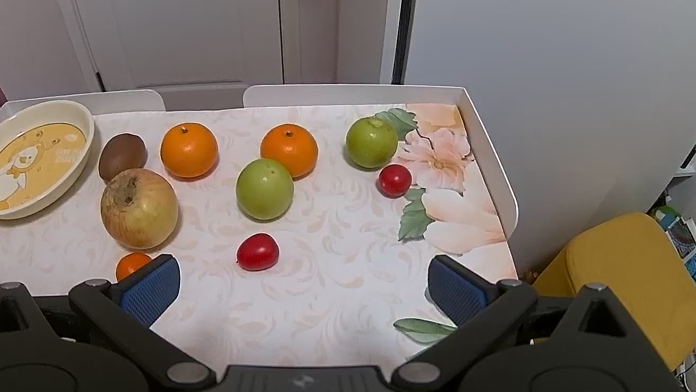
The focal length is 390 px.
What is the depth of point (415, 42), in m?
0.499
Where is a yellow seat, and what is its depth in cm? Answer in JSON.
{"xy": [626, 254], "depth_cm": 66.3}
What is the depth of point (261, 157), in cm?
40.4
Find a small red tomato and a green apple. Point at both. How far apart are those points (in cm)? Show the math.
Small red tomato: at (259, 251), depth ≈ 32.6 cm
Green apple: at (265, 185), depth ≈ 34.9 cm
Offset across the image ≈ 5.5 cm
Depth offset = 34.9 - 32.6 = 2.3 cm
Straight-line distance = √(offset across the image² + depth offset²) = √(5.5² + 2.3²) = 6.0 cm
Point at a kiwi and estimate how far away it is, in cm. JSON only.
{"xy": [125, 151], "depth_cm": 40.3}
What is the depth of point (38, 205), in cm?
36.2
